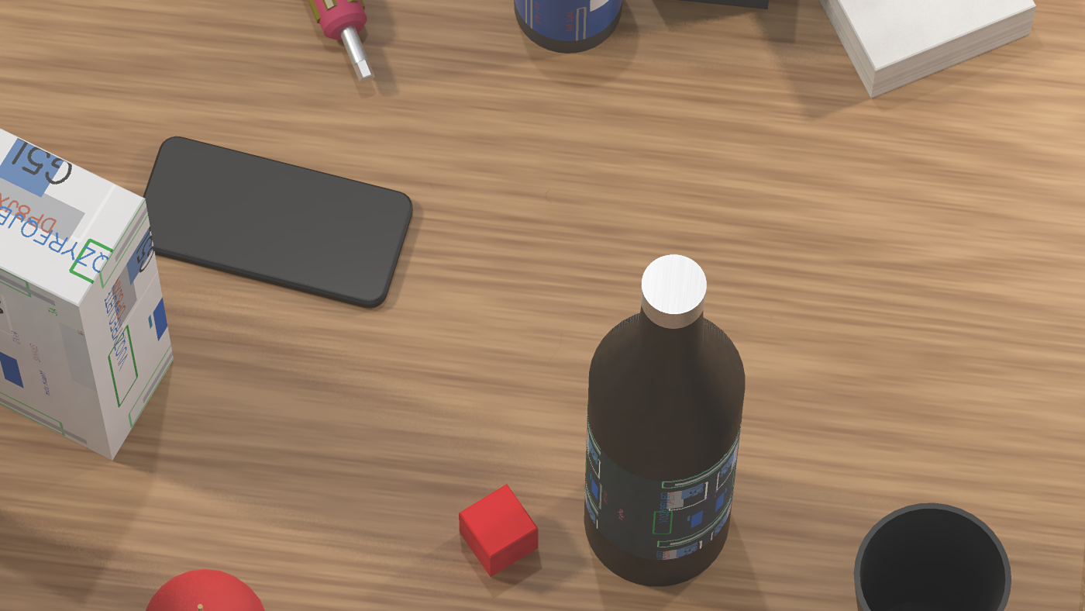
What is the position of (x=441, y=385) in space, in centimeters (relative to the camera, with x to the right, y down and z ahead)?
(-5.3, 4.2, 244.1)

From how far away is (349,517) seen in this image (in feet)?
7.910

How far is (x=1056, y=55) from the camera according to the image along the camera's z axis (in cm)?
252.0

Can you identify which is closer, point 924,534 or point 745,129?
point 924,534

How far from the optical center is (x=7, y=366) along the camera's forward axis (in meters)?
2.373

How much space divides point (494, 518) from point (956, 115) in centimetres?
35.0

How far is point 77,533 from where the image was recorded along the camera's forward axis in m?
2.407

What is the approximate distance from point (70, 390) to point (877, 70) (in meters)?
0.469

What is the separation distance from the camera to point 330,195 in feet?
8.123

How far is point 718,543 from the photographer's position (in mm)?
2383

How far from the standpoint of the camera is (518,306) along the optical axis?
2.459m

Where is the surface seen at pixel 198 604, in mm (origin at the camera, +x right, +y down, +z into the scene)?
(-172, 150, 2317)

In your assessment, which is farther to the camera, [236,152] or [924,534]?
[236,152]

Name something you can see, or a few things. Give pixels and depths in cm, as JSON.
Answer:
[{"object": "bottle", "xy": [663, 433], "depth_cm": 221.7}, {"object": "phone", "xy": [276, 222], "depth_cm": 246.9}]

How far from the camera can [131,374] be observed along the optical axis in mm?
2381

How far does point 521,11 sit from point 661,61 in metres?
0.082

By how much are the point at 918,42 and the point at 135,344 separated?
1.499ft
